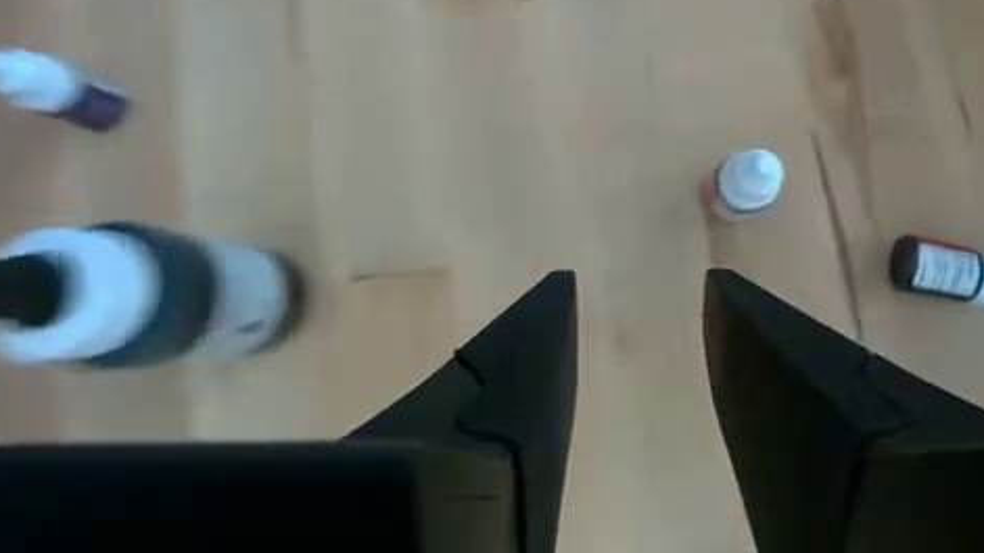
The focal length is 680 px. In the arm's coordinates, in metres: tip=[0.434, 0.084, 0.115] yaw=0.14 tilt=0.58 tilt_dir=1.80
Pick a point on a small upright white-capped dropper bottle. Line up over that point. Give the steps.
Small upright white-capped dropper bottle: at (746, 184)
Going straight down, the gripper lands at: (645, 325)
Offset right in the picture ≈ 0.030 m
Offset up in the picture ≈ 0.040 m
Picture right, in the arm's axes = (cos(yaw), sin(yaw)) = (cos(0.14), sin(0.14)) = (0.990, 0.140)
Picture up, in the arm's axes = (-sin(yaw), cos(yaw)) = (-0.140, 0.990)
Move = offset right * picture right + offset up * picture up = 0.030 * (0.990, 0.140) + 0.040 * (-0.140, 0.990) = (0.024, 0.044) m
New position = tip + move = (0.434, 0.084) + (0.024, 0.044) = (0.458, 0.128) m
Length of the move = sqrt(0.024^2 + 0.044^2) = 0.050 m
Lined up before the move (within 0.02 m)? 0.050 >= 0.02, so no
